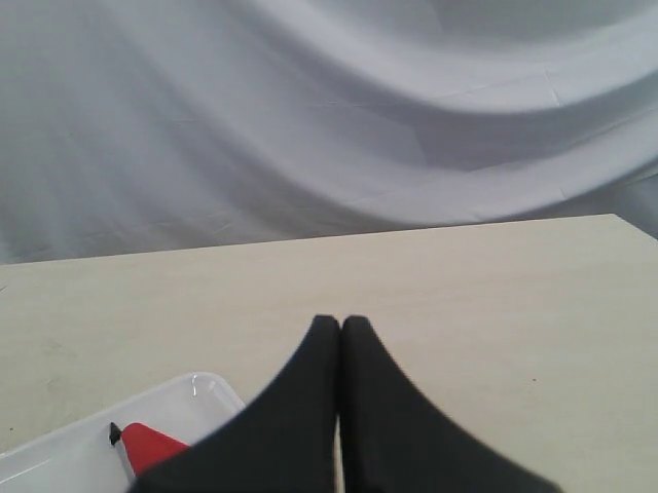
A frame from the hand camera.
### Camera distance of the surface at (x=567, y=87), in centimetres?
100.8 centimetres

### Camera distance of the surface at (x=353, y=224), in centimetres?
105.8 centimetres

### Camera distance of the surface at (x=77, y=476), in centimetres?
36.7 centimetres

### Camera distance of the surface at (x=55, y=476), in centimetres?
36.8 centimetres

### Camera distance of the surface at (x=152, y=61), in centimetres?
87.4 centimetres

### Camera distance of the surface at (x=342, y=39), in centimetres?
91.6 centimetres

